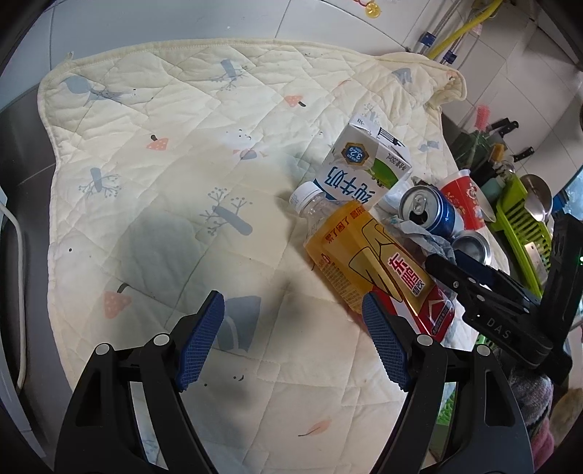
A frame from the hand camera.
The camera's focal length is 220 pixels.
Seen from the camera, the cream quilted mat at x=175, y=153 lies at a depth of 21.8 cm.
Seen from the camera, the point at x=410, y=93 lies at a depth of 34.9 cm.
In this photo, of the point at x=254, y=144 and the point at x=382, y=89, the more distant one is the point at x=382, y=89.
Between the point at x=123, y=321 and the point at x=277, y=118, the nearer to the camera turns out to be the point at x=123, y=321.
Relative to the camera, the point at x=166, y=183 sits at a depth of 19.8 cm.
From the lens, the point at x=183, y=224 is about 18.5 cm away.
